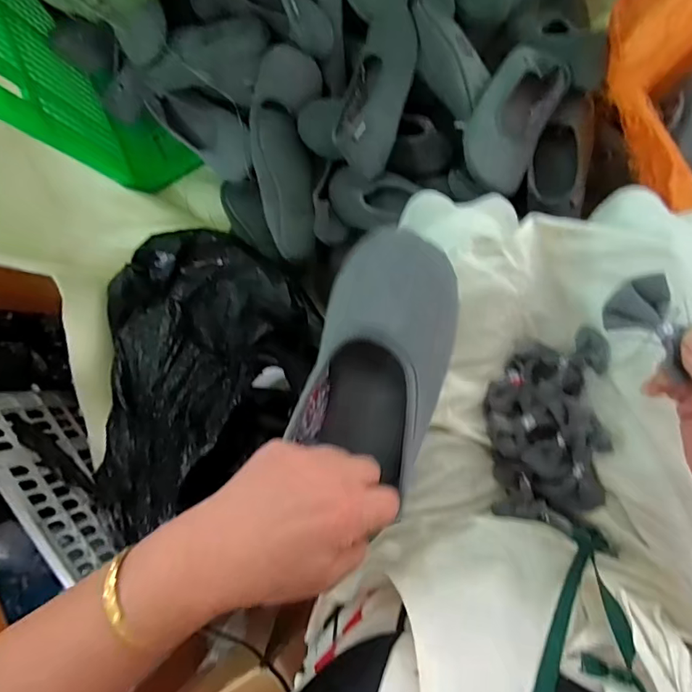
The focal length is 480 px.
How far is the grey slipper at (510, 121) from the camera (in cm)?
64.4
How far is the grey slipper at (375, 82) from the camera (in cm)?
68.5
